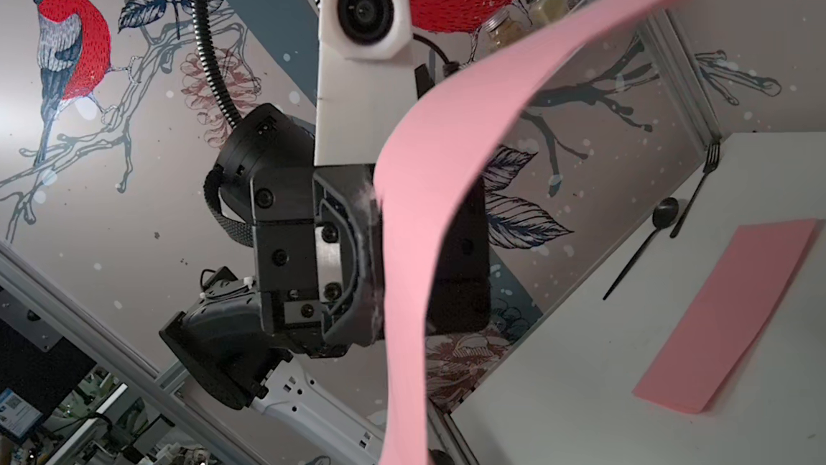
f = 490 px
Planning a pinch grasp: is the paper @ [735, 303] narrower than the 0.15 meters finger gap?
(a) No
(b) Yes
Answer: (b)
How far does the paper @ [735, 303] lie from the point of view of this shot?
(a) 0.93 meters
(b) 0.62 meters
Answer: (b)
